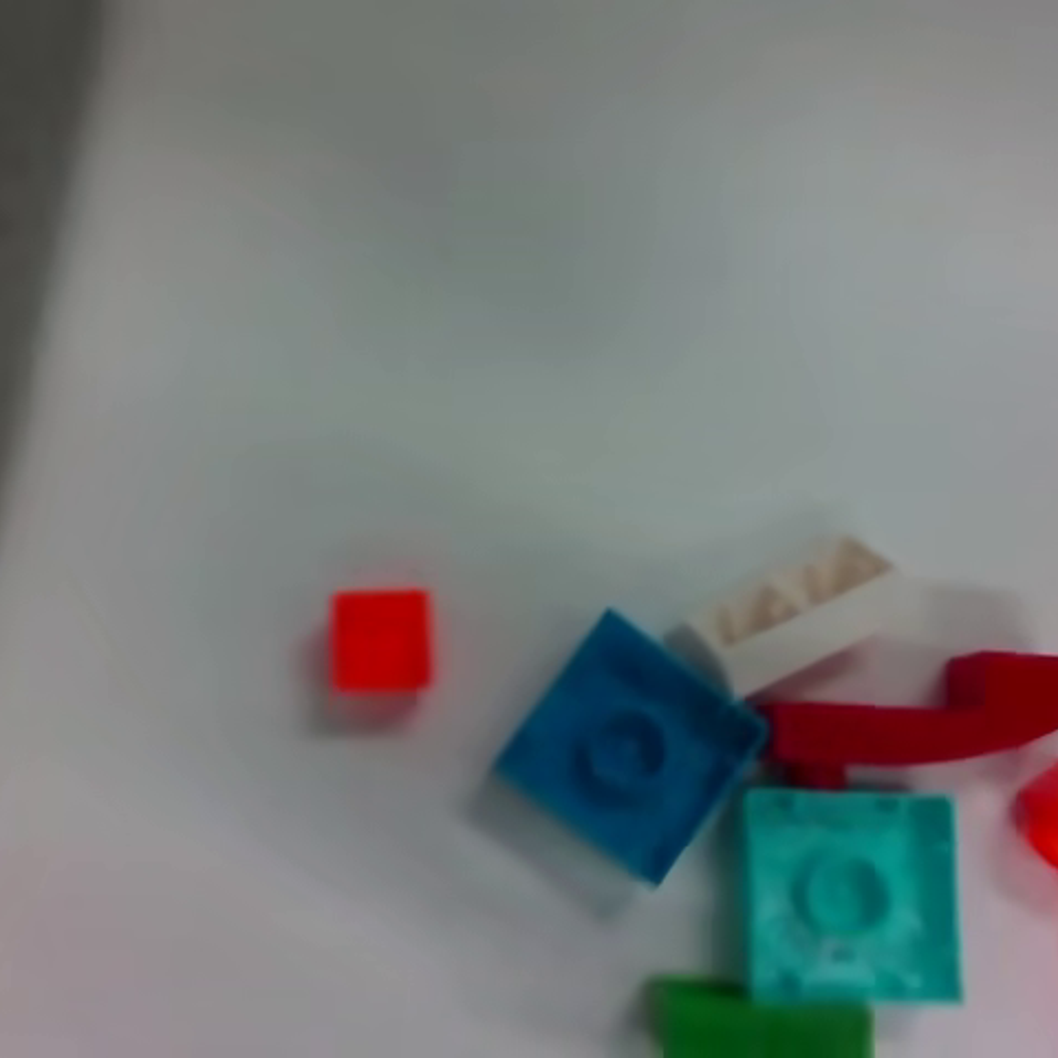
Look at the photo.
Which word should go in the gap of 'in real life, the small red block located at (380, 629) is ___ than the teal block located at (851, 871)', smaller or bigger? -> smaller
If you rescaled a life-size picture of the teal block located at (851, 871) to the real size of the small red block located at (380, 629), would it get bigger? -> no
If a banner gradually covered the image from the top down, which of the small red block located at (380, 629) or the green block located at (704, 1019) would be hidden first? -> the small red block
From the viewpoint of someone facing the lens, which side is the green block located at (704, 1019) on when compared to the small red block located at (380, 629), left or right? -> left
Looking through the back of a transparency of this image, is the small red block located at (380, 629) on the left or right of the green block located at (704, 1019)? -> right
